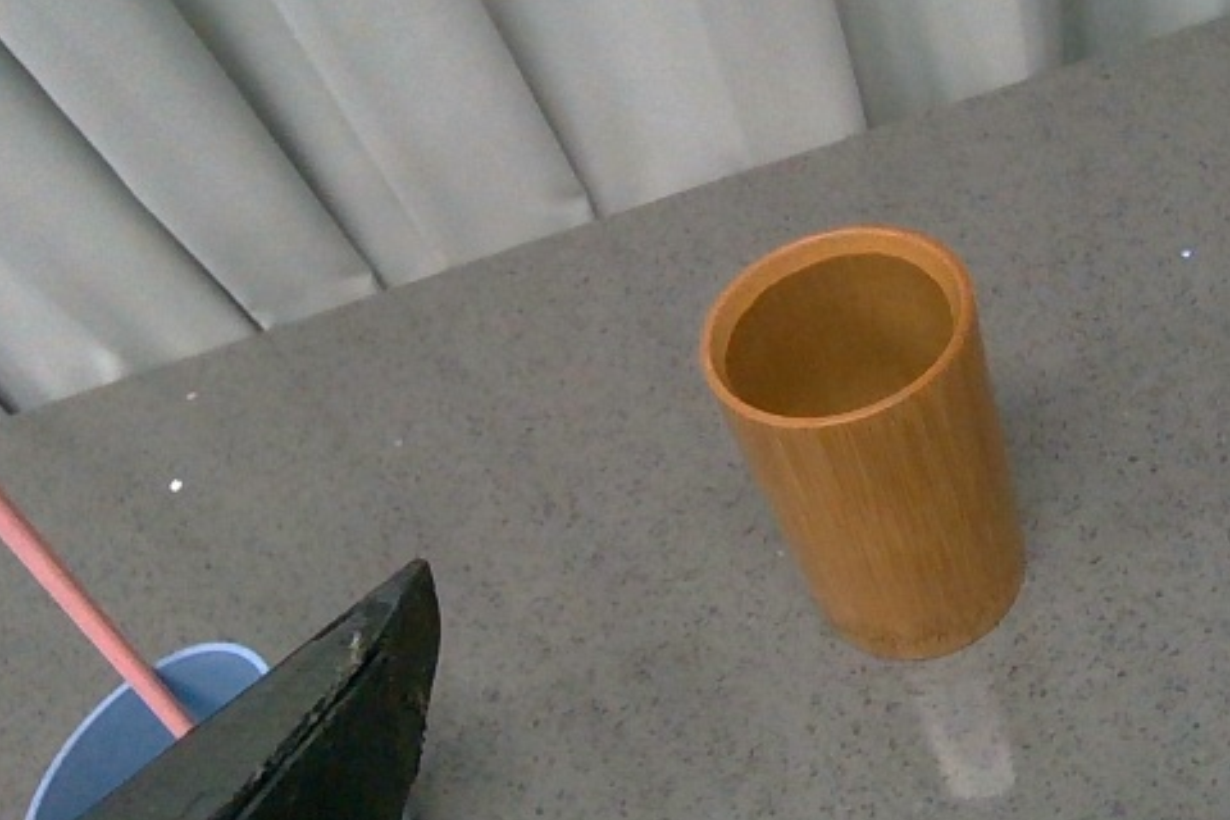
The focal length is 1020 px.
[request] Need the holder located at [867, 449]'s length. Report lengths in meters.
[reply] I'd put the holder located at [867, 449] at 0.150 m.
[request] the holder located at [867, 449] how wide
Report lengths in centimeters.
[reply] Roughly 7.6 cm.
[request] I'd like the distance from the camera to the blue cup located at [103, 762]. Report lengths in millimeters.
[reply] About 302 mm from the camera.
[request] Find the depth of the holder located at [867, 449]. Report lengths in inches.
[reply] About 11.1 in.
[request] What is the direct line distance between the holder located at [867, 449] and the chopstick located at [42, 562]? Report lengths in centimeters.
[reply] It's about 24.0 cm.
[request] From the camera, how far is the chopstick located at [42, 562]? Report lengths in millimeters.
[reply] That's 292 mm.
